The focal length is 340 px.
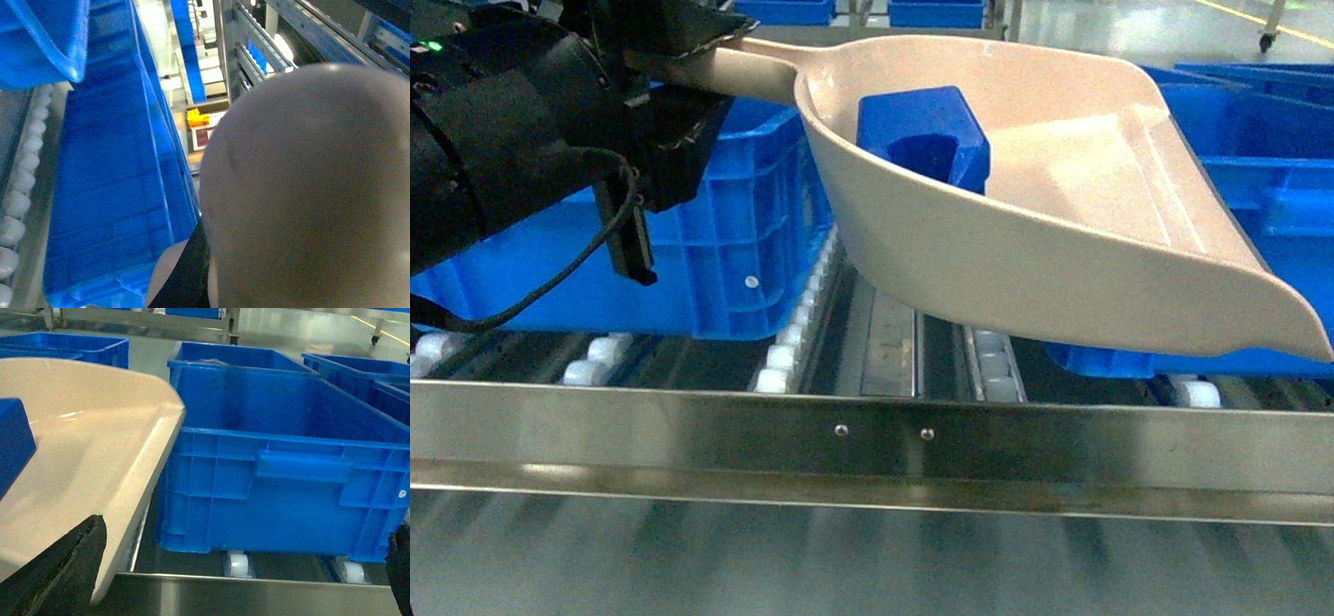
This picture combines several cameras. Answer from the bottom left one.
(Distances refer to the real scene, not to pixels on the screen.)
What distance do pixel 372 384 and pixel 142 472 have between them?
2.317 feet

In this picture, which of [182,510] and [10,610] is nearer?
[10,610]

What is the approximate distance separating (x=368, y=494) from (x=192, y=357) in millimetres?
773

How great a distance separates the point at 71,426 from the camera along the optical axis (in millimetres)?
319

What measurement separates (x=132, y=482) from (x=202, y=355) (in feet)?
2.85

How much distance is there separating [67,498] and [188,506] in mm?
180

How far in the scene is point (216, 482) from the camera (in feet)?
1.28

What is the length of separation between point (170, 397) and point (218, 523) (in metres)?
0.17

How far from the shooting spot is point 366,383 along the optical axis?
0.80 metres

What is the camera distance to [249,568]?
445mm

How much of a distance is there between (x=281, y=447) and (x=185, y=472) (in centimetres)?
11.0

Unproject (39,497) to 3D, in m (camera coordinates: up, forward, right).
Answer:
(-0.026, 0.243, -0.118)

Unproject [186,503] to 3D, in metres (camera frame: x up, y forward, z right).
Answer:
(-0.049, 0.404, -0.021)

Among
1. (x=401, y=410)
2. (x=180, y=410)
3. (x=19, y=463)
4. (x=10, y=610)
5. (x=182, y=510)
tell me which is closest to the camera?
(x=10, y=610)

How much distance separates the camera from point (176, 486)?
1.299 feet

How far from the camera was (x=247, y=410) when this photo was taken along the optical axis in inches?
30.61

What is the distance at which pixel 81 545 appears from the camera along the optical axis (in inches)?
3.42

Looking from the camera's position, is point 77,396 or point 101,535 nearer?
point 101,535

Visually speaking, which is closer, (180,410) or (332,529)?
(180,410)

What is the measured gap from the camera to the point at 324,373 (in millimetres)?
971

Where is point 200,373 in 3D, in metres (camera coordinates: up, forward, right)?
(0.194, 0.743, -0.009)

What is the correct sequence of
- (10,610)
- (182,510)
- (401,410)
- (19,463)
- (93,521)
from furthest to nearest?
(401,410) → (182,510) → (19,463) → (93,521) → (10,610)

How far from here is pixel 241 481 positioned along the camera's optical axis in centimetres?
39.0
